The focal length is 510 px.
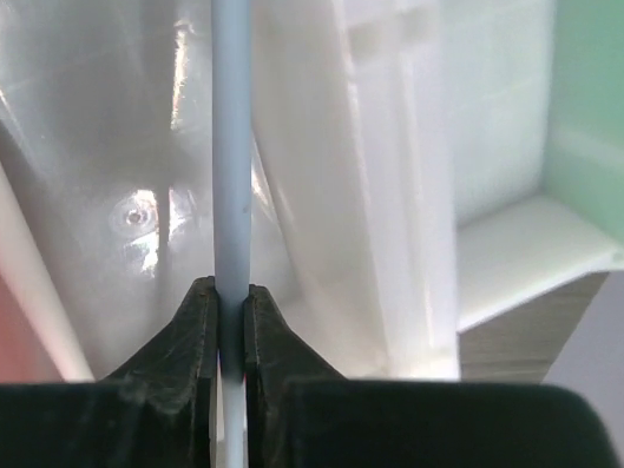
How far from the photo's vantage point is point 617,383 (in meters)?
0.33

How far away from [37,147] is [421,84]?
11.4cm

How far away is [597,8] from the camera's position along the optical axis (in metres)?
0.19

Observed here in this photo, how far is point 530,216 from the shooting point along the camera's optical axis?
0.772 feet

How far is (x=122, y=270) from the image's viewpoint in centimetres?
17.8

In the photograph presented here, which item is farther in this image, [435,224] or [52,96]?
[52,96]

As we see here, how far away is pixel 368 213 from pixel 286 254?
9.6 centimetres

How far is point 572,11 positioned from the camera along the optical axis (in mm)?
195

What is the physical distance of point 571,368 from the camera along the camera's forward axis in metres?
0.34

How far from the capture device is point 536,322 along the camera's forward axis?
304mm

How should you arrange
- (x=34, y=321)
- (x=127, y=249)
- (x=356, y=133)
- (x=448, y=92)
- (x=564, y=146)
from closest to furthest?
(x=356, y=133), (x=34, y=321), (x=127, y=249), (x=448, y=92), (x=564, y=146)

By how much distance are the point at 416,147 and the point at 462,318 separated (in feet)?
0.38

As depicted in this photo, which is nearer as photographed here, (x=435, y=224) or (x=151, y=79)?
(x=435, y=224)

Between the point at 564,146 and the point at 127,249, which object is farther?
the point at 564,146

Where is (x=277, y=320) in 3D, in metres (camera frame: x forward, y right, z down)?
(0.106, -0.007, 0.018)

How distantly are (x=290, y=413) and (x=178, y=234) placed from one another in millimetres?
156

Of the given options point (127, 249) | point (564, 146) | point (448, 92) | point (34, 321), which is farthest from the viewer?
point (564, 146)

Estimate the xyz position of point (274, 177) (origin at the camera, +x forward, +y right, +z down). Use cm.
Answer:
(17.7, -1.4, -2.0)

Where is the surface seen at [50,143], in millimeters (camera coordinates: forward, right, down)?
(146, -80, -28)

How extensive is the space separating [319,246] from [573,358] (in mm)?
245

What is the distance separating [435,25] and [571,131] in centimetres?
14.9

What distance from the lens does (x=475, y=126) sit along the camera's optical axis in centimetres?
21.3

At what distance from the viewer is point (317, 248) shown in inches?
6.63
